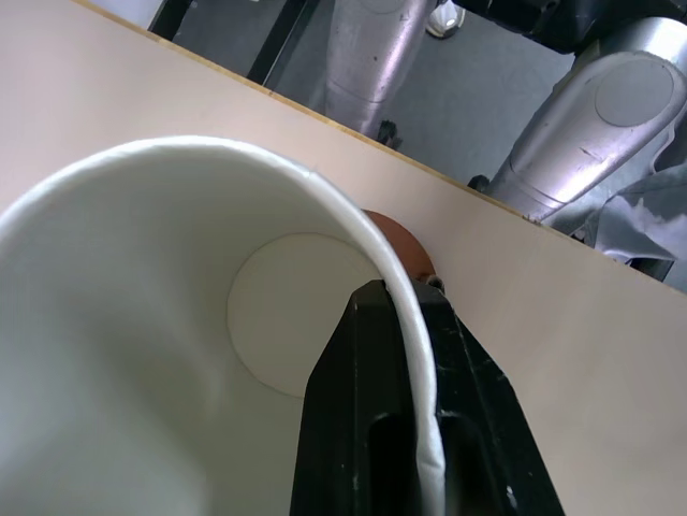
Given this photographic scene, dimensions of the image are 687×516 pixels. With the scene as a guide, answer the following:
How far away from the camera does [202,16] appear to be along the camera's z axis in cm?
91.6

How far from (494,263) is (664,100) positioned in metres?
0.21

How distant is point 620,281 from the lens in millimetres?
237

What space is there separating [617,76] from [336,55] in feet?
0.81

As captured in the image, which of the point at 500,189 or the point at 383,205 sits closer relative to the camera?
the point at 383,205

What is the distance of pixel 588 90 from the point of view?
33.1 centimetres

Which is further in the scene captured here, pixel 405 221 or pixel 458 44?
pixel 458 44

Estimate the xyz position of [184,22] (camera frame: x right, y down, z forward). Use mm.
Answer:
(-352, -528, 921)

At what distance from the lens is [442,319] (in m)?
0.07

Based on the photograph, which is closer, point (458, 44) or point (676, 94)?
point (676, 94)

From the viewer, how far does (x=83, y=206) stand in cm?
6.2

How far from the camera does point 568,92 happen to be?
348 mm

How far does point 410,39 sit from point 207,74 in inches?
8.19

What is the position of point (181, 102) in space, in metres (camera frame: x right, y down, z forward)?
(-0.101, -0.099, 0.261)

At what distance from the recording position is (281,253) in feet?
0.40

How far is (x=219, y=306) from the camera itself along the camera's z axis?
125mm

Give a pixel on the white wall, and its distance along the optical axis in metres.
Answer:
(162,323), 0.105 metres

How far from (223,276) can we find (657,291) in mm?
242
